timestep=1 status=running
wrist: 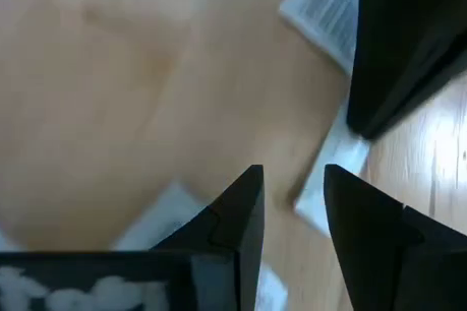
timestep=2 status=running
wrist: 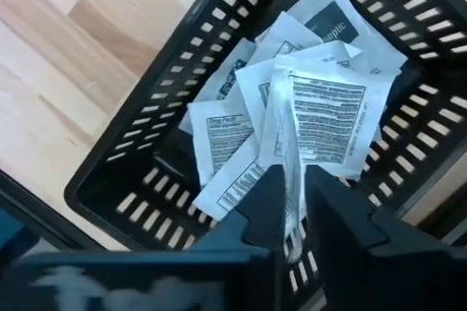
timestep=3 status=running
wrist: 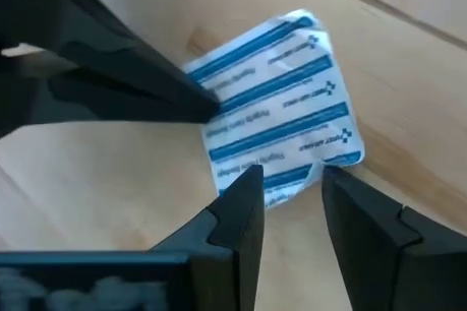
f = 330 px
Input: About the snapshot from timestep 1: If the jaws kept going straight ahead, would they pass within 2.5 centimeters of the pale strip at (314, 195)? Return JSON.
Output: {"answer": true}
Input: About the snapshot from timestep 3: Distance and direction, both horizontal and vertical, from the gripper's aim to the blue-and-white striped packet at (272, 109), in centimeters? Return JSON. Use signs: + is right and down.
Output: {"right_cm": -1.0, "down_cm": -2.1}
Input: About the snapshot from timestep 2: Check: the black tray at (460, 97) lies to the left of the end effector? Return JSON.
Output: {"answer": false}
